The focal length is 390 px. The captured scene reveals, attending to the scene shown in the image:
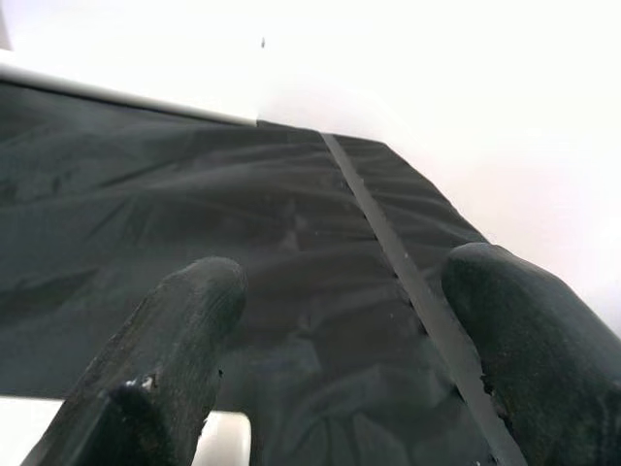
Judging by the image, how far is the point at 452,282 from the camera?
9.7cm

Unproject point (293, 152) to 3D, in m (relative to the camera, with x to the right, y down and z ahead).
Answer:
(-0.020, -0.088, 0.457)

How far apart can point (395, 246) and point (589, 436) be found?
243mm

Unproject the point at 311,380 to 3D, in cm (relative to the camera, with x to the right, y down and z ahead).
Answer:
(0.1, 6.3, 16.2)

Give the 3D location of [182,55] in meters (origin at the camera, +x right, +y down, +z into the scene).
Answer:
(-0.154, -0.208, 0.473)

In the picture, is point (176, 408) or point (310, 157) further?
point (310, 157)

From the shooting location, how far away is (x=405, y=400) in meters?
0.163

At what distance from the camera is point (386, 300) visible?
0.227 m

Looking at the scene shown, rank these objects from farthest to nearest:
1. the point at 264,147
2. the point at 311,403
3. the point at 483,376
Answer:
the point at 264,147
the point at 311,403
the point at 483,376

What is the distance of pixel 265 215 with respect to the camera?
11.73 inches

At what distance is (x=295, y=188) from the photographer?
0.359 m

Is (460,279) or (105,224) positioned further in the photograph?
(105,224)

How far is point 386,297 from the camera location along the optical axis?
22.9cm

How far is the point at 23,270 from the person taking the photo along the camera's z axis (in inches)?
7.12

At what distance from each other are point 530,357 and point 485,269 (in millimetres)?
21

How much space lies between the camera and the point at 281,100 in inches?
20.09

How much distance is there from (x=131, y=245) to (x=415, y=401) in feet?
0.547

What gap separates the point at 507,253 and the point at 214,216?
0.220m

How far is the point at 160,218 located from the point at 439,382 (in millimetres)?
188

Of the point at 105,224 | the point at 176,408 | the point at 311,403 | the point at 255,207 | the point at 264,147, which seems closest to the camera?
the point at 176,408

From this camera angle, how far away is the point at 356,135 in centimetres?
53.9

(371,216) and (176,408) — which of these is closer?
(176,408)

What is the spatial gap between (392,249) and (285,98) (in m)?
0.302
